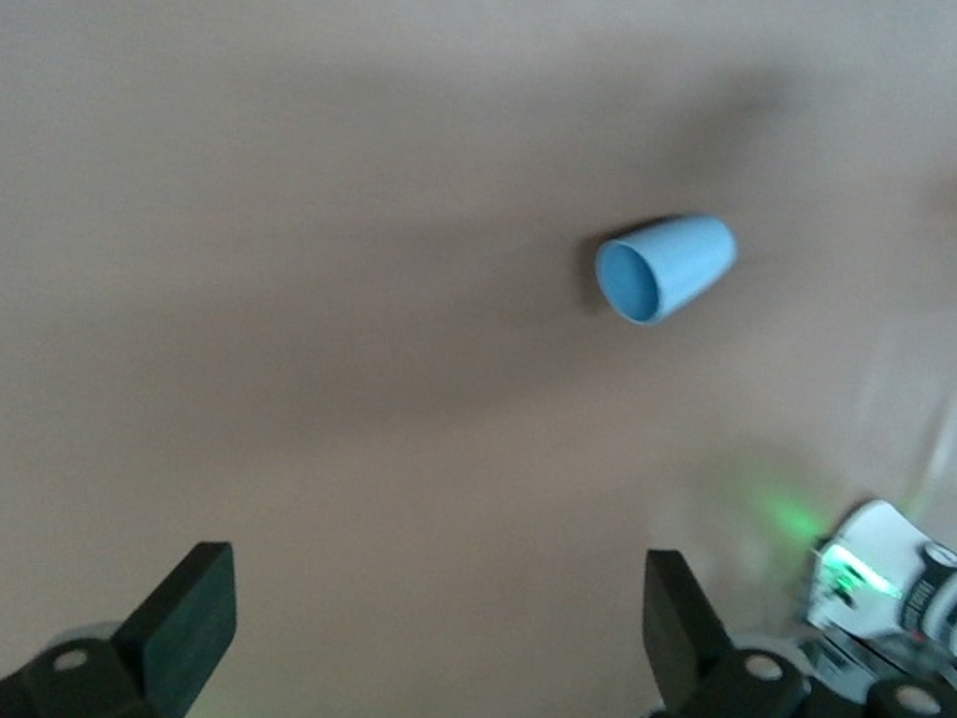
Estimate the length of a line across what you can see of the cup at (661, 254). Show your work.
True size ≈ 7.7 cm
Endpoints: (644, 226), (690, 301)
Size in pixels = √((690 - 644)² + (301 - 226)²) = 88 px
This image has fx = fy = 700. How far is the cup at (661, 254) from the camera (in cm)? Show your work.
Depth = focal length × true size / size in pixels = 700 × 7.7 / 88 = 61.2 cm
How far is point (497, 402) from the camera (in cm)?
63.7
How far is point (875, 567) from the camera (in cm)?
96.6
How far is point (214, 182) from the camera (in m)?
0.459
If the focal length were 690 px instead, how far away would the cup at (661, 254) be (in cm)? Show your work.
Depth = focal length × true size / size in pixels = 690 × 7.7 / 88 = 60.4 cm
